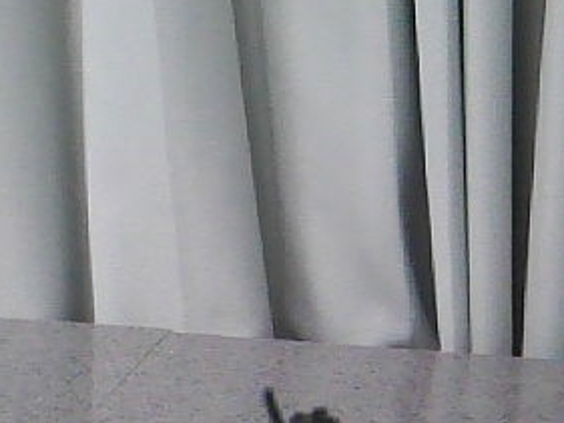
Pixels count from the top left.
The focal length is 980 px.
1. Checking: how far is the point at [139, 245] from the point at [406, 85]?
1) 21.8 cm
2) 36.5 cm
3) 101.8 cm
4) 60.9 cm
1)
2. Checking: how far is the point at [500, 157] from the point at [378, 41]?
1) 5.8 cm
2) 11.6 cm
2)
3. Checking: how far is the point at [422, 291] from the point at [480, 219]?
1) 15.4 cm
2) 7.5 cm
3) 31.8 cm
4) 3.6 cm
2)
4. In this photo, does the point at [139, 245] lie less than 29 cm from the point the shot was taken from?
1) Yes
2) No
2)
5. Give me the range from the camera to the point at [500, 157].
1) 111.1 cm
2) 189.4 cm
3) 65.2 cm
3)
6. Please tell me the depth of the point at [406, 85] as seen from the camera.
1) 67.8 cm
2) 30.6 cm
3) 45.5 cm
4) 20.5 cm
1)
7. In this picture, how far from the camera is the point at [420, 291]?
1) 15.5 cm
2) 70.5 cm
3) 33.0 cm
2)
